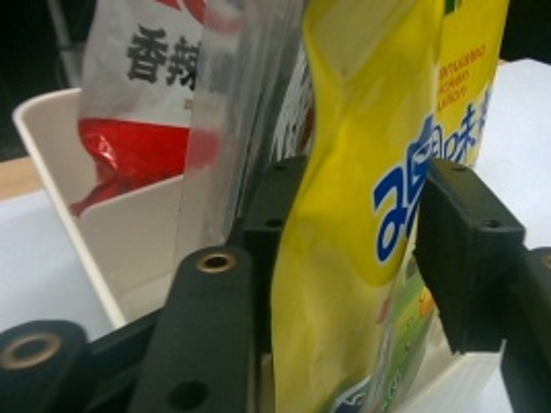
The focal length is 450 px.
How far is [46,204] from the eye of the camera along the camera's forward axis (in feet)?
1.08

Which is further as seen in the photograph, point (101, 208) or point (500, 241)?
point (101, 208)

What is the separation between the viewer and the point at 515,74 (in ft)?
1.87

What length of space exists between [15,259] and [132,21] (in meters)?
0.16

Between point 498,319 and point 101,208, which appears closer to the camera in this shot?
point 498,319

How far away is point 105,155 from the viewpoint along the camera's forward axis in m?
0.22

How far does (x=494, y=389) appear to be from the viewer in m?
0.20

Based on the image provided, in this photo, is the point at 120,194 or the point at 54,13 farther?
the point at 54,13

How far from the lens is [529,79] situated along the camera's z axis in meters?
0.56

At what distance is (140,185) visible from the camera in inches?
9.08

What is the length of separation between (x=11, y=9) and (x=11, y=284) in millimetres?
1512

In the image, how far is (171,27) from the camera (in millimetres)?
233

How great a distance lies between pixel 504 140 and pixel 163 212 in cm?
33.3

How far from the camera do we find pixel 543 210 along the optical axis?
0.32 metres

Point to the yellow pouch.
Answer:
[385, 122]

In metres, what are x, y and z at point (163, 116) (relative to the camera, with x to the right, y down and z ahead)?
(-0.058, -0.048, 0.247)

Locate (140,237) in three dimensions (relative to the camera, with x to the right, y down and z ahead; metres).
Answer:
(-0.068, 0.016, 0.240)
